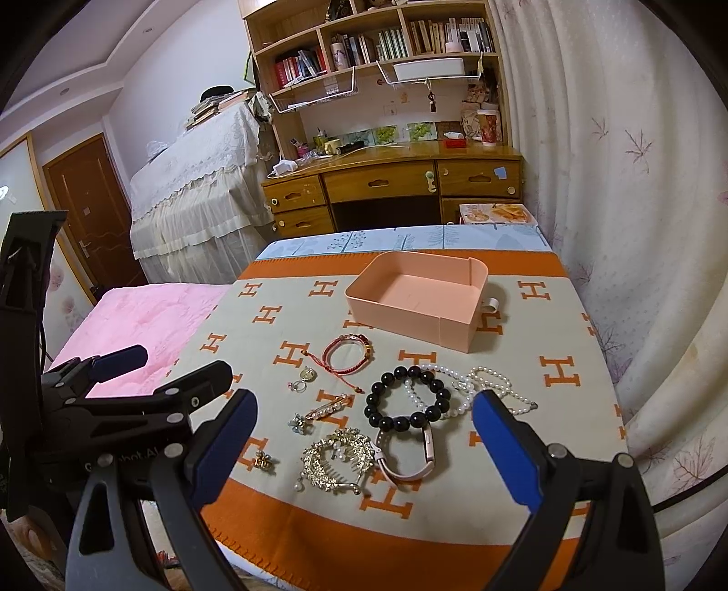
Query: which is deeper the spot at pixel (428, 127) or the pink watch @ (410, 473)
Result: The spot at pixel (428, 127).
Query: What's the camera's distance to the comb @ (336, 458) in centimeters?
Result: 25 cm.
Query: How far into the scene is the spot at pixel (431, 179), counting from the camera in centimeters?
Result: 99 cm.
Query: I'd like the distance from the camera to the spot at pixel (407, 177). Use centimeters.
Result: 102 cm.
